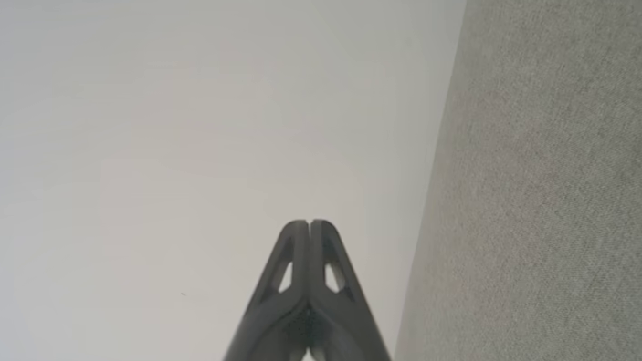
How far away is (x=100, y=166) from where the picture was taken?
614 millimetres

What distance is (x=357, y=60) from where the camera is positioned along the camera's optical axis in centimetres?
58.4

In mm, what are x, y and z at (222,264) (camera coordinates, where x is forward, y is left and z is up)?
(687, 152, -129)

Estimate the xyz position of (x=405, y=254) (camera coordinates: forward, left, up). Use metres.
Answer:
(0.699, -0.131, -0.114)

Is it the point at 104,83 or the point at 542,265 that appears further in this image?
the point at 104,83

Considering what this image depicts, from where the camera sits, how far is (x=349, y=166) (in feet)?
2.106

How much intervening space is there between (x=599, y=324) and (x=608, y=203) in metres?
0.048

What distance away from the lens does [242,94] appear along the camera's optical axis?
1.945ft

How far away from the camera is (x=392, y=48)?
0.580 metres

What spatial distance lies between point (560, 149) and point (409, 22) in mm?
406

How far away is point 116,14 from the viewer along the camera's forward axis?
0.547 meters

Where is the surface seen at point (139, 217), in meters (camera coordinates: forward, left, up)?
(0.646, 0.265, -0.053)

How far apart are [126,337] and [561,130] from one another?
2.363 feet

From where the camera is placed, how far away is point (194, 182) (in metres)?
0.633

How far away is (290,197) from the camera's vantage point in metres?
0.655

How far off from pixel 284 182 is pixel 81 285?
351 millimetres

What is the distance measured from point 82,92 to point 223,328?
416mm

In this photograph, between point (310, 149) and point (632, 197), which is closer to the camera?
point (632, 197)

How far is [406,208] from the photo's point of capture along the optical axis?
0.678 meters

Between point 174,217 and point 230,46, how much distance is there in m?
0.258

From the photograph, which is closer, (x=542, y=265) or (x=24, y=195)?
(x=542, y=265)
